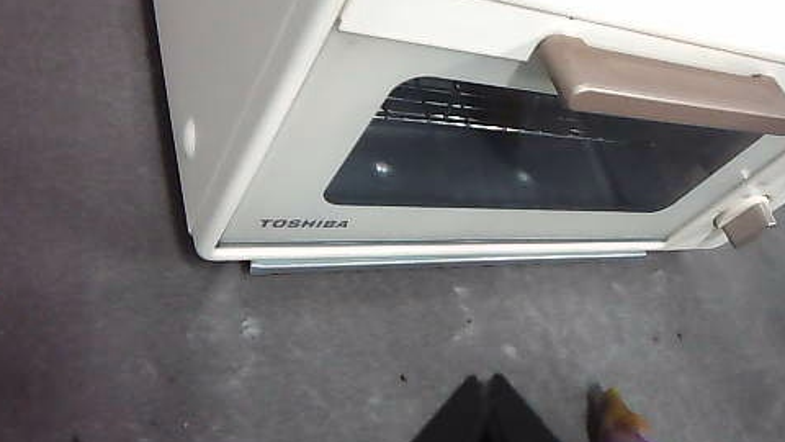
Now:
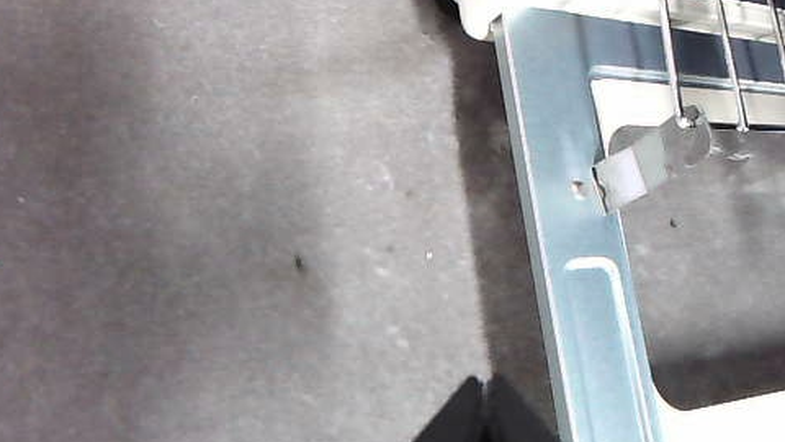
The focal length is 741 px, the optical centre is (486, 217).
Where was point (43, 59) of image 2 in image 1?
out of view
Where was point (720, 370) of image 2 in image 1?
out of view
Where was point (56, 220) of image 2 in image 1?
out of view
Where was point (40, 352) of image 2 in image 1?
out of view
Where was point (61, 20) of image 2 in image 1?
out of view
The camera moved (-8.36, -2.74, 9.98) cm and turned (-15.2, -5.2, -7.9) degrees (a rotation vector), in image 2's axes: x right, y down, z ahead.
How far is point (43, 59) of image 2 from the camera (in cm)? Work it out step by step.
In image 1: out of view, so can't triangulate
Depth ≈ 19.3 cm
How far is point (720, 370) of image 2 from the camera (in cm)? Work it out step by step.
In image 1: out of view, so can't triangulate
Depth ≈ 28.1 cm
